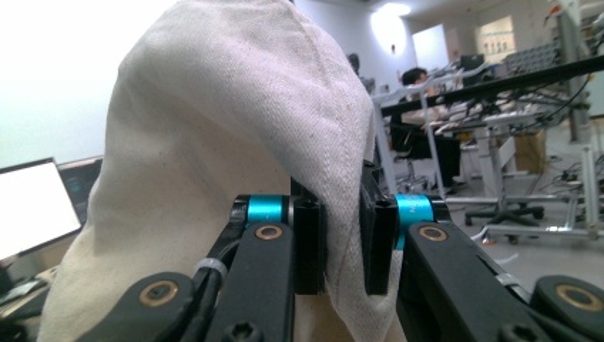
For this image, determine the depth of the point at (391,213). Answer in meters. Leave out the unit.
0.081
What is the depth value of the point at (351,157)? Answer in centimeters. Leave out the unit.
9.2
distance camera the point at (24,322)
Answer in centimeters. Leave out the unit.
100.7
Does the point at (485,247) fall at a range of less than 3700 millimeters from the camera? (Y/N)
Y
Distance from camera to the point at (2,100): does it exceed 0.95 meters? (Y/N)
Y
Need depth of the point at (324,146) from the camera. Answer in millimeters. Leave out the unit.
91
